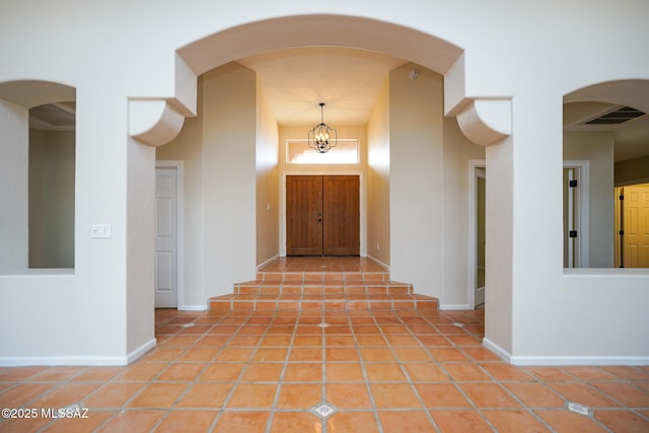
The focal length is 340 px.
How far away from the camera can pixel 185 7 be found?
9.49ft

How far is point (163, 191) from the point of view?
4.80 metres

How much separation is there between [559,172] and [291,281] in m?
3.61

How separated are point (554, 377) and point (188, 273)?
426 cm

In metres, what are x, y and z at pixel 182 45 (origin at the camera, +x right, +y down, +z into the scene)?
(-1.20, -1.44, 2.88)

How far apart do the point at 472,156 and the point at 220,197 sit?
11.8ft

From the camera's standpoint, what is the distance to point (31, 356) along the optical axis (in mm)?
2875

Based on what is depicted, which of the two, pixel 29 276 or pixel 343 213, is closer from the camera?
pixel 29 276

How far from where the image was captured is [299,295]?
478 cm

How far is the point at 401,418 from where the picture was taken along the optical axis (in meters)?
2.09

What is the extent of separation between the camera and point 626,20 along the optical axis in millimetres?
2883

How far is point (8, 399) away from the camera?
2.33 m

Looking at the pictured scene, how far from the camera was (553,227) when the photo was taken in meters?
2.87

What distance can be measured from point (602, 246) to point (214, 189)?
5937 millimetres

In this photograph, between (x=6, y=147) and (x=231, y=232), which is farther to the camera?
(x=231, y=232)

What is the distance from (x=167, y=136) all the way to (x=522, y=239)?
3.27 metres

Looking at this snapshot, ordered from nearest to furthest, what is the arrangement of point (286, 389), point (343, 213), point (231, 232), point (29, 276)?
1. point (286, 389)
2. point (29, 276)
3. point (231, 232)
4. point (343, 213)

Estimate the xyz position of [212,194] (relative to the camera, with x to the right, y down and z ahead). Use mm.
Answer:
(-1581, -315, 4844)

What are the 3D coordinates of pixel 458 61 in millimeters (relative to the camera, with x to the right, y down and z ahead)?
(1176, -1358, 3004)

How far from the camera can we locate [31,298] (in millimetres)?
2865

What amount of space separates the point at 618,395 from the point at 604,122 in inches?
159

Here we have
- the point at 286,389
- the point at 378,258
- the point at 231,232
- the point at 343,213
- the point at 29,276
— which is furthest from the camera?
the point at 343,213
